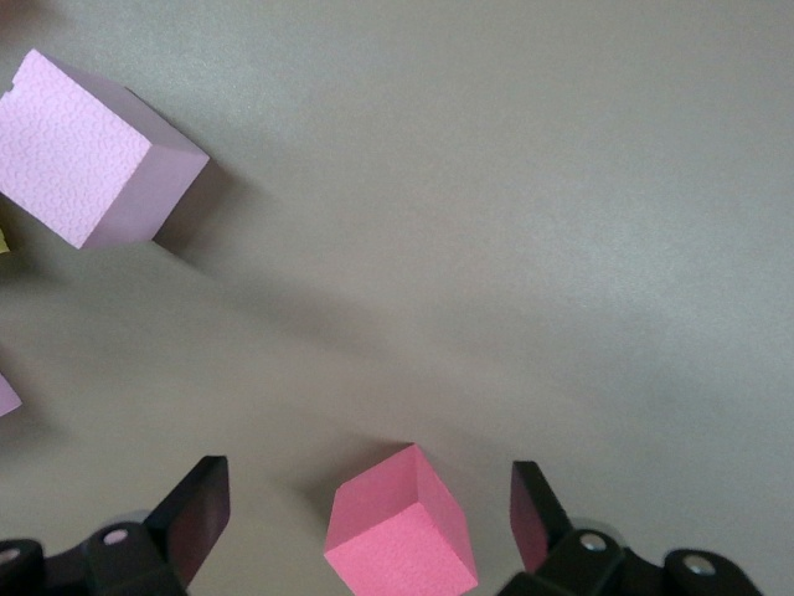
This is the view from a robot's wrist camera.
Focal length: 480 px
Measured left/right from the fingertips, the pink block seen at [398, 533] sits 0.9 cm right.
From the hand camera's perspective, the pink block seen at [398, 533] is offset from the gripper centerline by 6.2 cm down.
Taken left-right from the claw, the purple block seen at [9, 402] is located 22.6 cm left.
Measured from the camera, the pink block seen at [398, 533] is 24.4 cm away.
